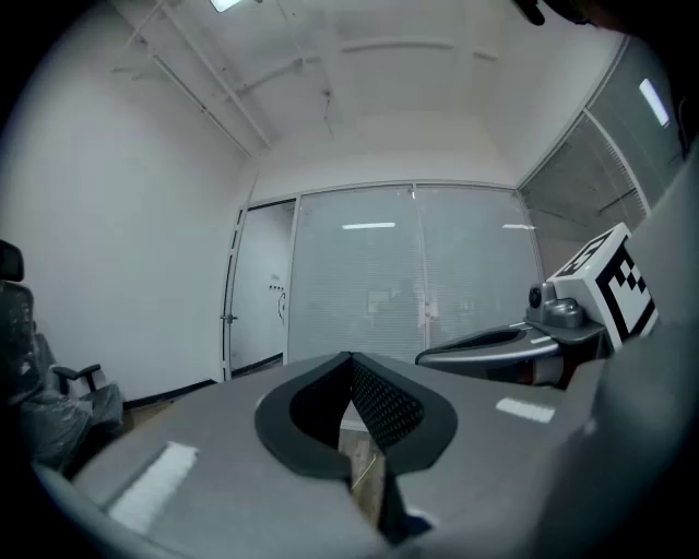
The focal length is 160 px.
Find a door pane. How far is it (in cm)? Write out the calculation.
Pixel: (357, 289)
Edge pixels: (293, 273), (421, 273)
Size in the image = 421 - 293 = 128 px
Actual size ≈ 110.5 cm
Depth = focal length · actual size / size in the image = 160 · 110.5 / 128 = 138.1 cm
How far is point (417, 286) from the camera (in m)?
1.24
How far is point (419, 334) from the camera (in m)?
1.19
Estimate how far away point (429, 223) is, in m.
1.30
